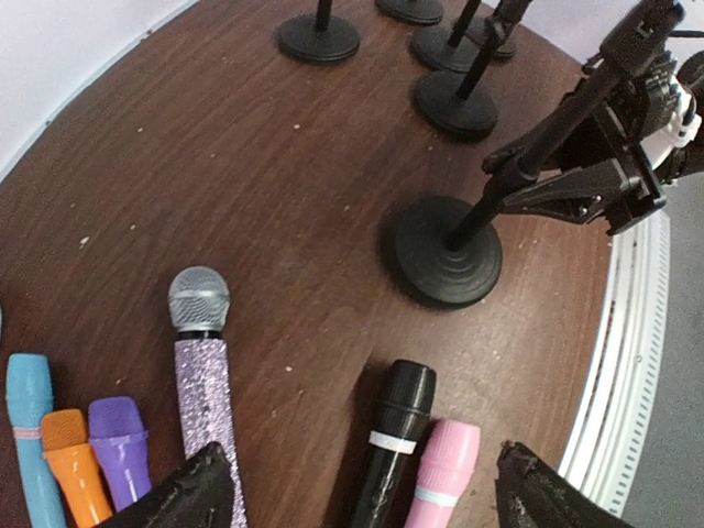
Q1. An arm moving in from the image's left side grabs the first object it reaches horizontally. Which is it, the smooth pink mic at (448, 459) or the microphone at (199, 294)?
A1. The microphone

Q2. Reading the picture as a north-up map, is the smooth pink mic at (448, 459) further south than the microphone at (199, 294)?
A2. Yes

